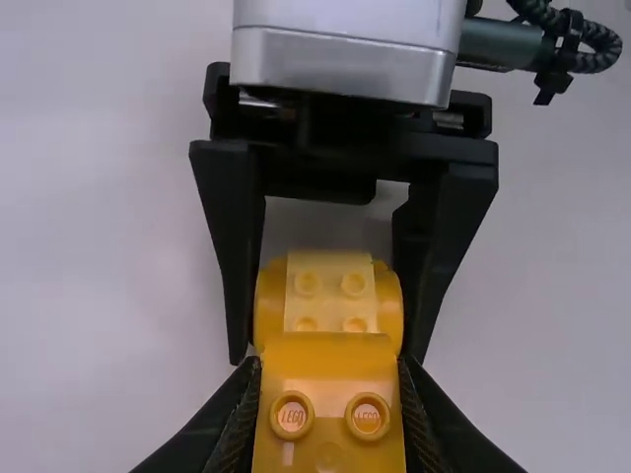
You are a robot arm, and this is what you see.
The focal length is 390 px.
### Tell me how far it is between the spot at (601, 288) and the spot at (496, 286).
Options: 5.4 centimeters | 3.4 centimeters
5.4 centimeters

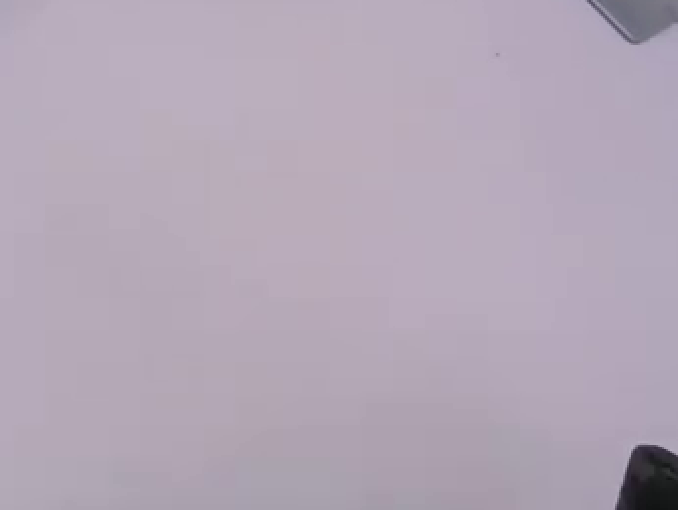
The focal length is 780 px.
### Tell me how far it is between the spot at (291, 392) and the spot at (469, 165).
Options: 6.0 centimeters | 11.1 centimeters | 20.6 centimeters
11.1 centimeters

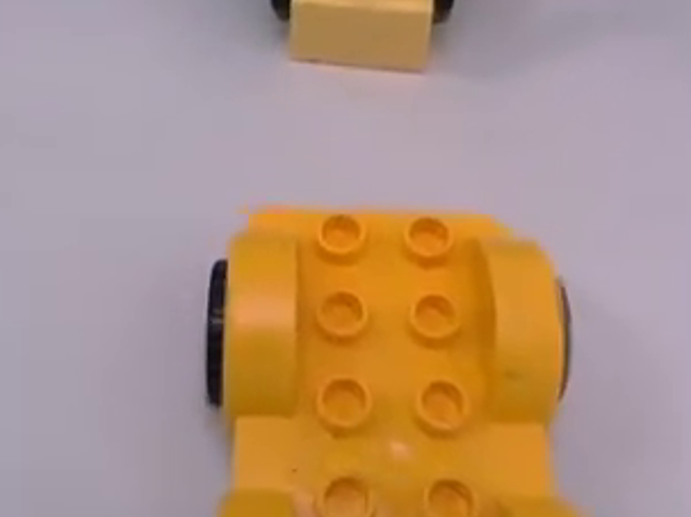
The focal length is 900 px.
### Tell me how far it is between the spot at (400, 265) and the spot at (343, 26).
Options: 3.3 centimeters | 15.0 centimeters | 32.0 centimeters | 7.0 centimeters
7.0 centimeters

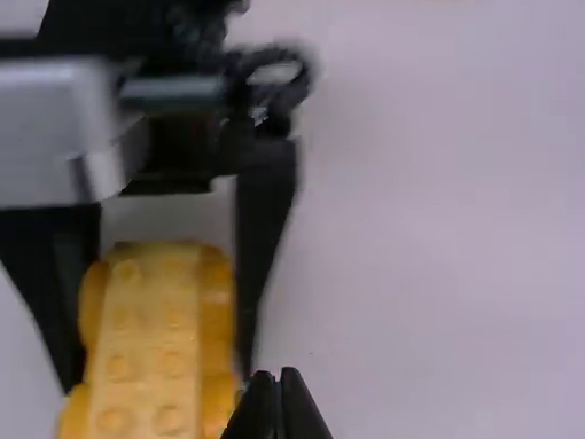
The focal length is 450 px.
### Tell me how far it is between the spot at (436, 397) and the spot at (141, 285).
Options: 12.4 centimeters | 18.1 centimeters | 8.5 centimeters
12.4 centimeters

